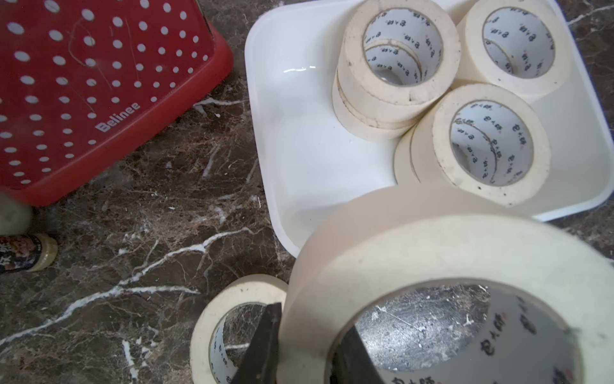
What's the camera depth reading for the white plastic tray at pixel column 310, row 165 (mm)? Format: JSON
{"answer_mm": 269}
